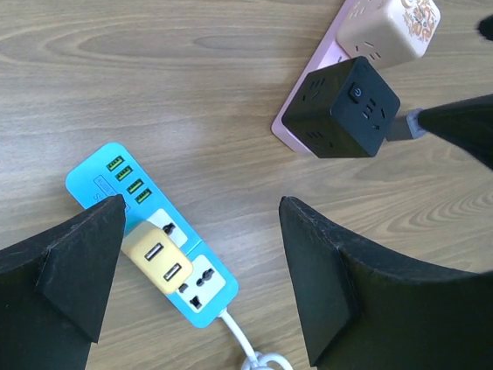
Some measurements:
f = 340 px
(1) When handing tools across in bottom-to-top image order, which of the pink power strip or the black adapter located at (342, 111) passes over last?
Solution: the pink power strip
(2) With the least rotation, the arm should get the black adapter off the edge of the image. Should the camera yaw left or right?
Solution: left
